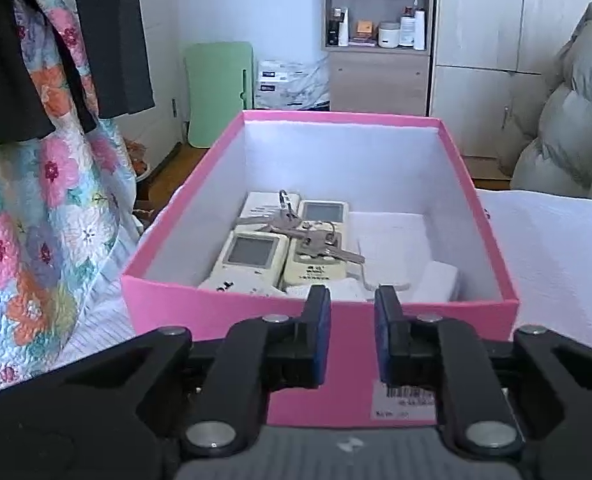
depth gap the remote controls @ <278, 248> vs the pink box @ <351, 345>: 6.4 inches
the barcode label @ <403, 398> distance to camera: 9.9 inches
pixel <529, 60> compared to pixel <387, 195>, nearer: Pixel <387, 195>
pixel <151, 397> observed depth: 2.9 inches
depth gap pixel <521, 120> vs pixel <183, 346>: 50.6 inches
